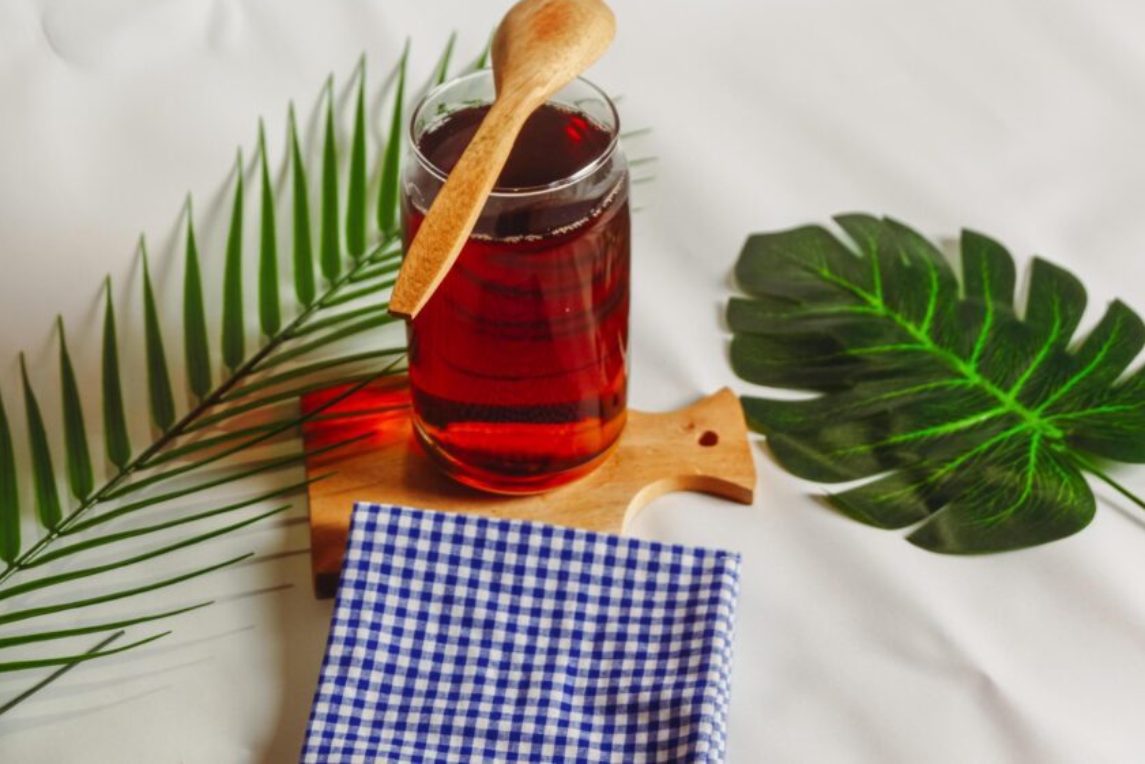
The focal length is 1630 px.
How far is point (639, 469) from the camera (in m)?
0.782
